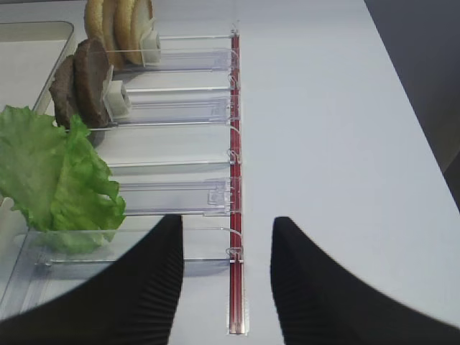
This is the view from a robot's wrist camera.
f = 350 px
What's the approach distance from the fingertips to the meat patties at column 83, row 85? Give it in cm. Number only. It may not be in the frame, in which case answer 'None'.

23

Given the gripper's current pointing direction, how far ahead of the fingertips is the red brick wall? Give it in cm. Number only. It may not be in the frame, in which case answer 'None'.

None

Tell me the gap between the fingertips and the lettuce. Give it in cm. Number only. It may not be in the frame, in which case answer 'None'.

24

